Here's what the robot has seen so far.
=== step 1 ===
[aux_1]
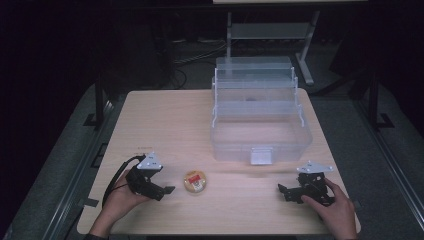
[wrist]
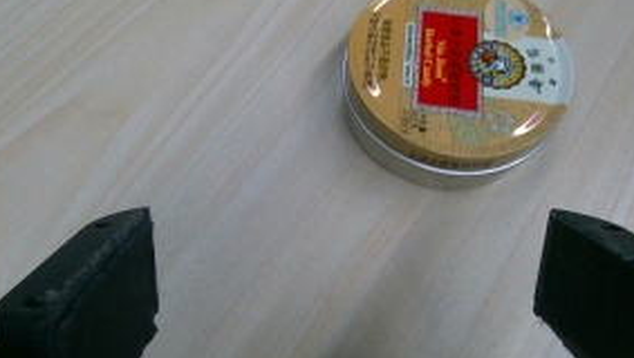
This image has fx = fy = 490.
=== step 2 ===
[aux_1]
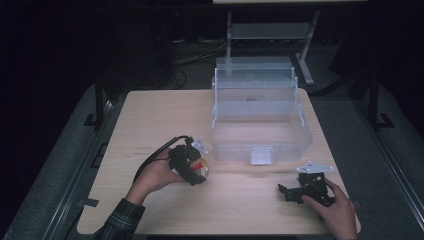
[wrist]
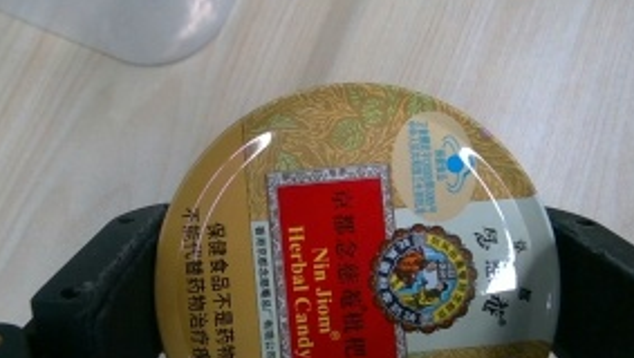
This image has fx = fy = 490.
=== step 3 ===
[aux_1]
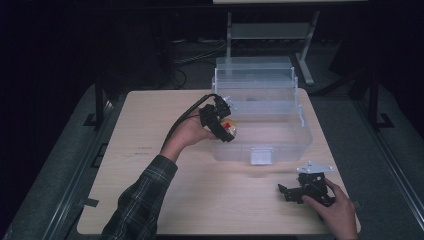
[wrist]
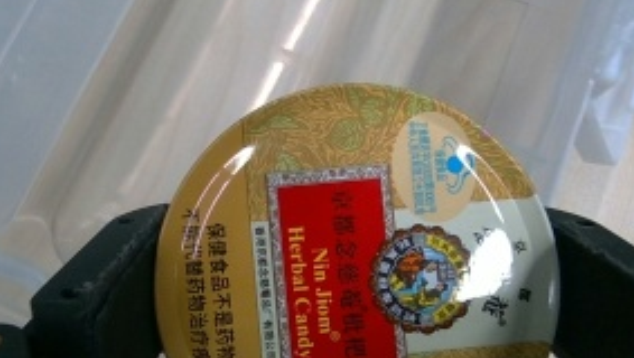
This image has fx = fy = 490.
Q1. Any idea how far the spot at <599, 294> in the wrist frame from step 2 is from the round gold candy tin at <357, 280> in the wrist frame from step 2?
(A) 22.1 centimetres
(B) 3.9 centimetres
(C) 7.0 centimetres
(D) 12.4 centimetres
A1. (B) 3.9 centimetres

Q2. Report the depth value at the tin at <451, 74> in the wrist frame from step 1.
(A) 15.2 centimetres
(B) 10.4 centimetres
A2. (A) 15.2 centimetres

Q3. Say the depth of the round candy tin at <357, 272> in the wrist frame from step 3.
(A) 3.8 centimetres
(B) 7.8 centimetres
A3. (B) 7.8 centimetres

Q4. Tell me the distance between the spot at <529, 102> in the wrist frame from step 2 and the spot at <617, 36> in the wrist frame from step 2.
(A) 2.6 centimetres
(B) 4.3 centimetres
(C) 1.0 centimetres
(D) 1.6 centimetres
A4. (B) 4.3 centimetres

